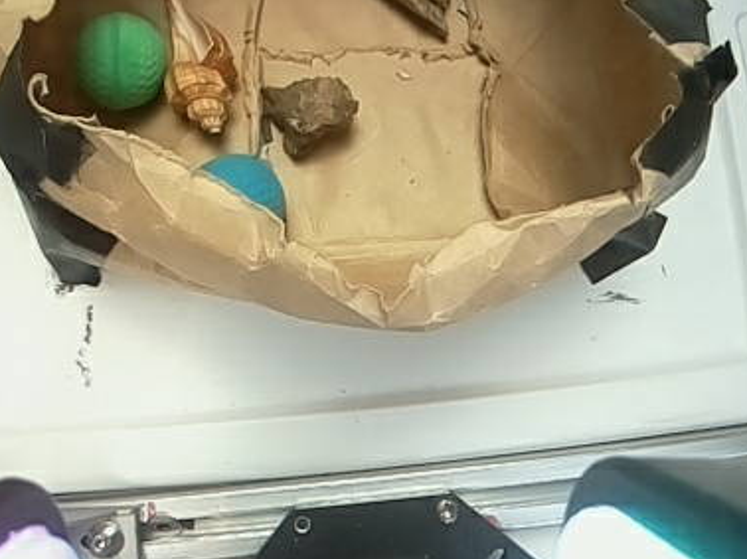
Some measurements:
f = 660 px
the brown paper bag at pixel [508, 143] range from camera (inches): 12
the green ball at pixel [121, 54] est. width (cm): 4
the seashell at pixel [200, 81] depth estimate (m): 0.27
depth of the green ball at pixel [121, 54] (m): 0.27
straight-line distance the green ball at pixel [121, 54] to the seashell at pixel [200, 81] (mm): 35
